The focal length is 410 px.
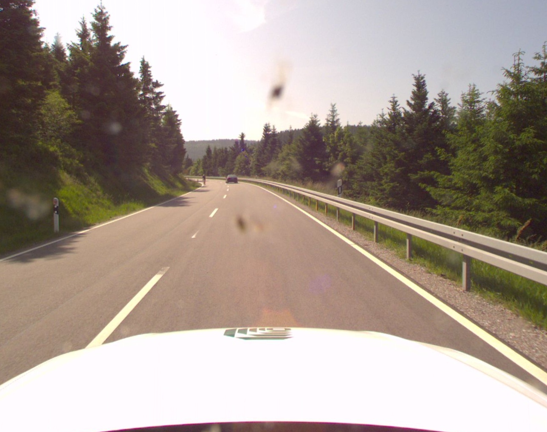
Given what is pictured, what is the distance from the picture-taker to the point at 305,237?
32.6ft

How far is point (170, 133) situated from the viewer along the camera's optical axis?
194ft

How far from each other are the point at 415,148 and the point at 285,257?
21140 mm

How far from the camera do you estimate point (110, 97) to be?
28.9 meters

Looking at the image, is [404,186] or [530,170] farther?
[404,186]

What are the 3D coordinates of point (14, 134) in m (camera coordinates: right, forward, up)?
(-13.39, 20.15, 4.14)

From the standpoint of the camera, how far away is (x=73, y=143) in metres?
27.3

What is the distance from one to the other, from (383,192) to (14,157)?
2183cm

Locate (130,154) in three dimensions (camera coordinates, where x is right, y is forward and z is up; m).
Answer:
(-11.16, 30.91, 4.68)

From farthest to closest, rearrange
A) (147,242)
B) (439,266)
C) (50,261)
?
(147,242) → (50,261) → (439,266)

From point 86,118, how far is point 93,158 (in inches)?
165

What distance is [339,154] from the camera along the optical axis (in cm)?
4958

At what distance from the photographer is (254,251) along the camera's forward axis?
831 centimetres

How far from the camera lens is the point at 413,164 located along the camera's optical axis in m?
26.5

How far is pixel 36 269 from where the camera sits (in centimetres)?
701

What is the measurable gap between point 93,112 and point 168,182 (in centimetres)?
1612

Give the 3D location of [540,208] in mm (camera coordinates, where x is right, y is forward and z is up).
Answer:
(8668, 14014, 293)

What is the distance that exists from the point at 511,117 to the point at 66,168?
68.7ft

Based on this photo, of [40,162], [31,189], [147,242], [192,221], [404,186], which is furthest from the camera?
[404,186]

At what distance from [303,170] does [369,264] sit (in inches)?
1756

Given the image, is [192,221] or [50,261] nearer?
[50,261]

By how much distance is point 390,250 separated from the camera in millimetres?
8386

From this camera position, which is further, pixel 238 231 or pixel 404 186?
pixel 404 186
